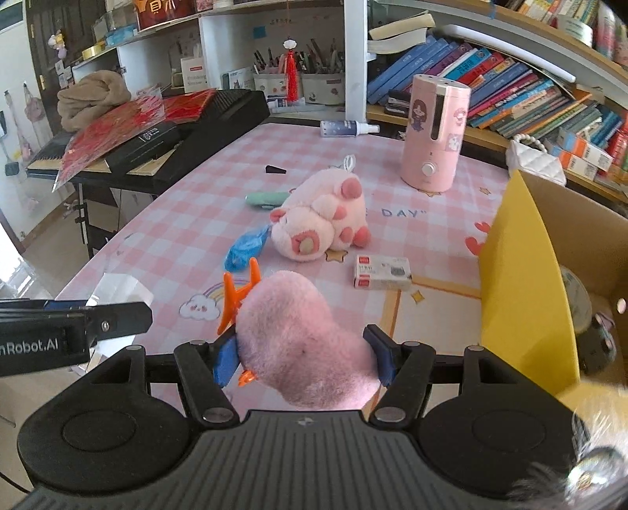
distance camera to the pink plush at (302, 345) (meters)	0.11
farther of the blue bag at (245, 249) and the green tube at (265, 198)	green tube
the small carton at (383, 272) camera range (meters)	0.27
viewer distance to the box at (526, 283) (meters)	0.16
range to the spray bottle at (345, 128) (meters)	0.53
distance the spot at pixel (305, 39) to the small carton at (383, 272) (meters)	0.80
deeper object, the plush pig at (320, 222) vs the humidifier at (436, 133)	humidifier
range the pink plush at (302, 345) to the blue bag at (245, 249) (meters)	0.19
